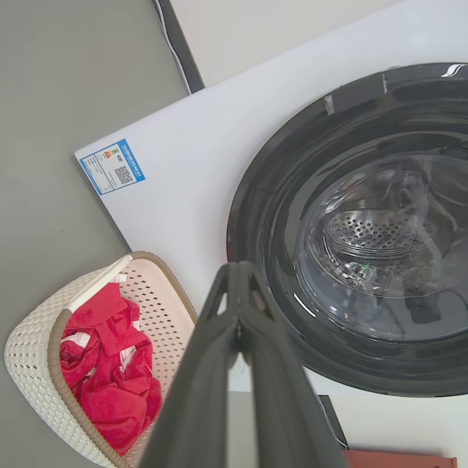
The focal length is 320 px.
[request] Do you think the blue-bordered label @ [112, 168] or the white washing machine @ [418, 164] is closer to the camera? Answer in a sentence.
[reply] Depth-wise, of the blue-bordered label @ [112, 168] and the white washing machine @ [418, 164], the nearer is the white washing machine.
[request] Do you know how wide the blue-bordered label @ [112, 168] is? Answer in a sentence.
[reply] Edge to edge, the blue-bordered label @ [112, 168] spans 63 millimeters.
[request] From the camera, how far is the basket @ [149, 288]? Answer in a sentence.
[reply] The basket @ [149, 288] sits 520 millimeters from the camera.
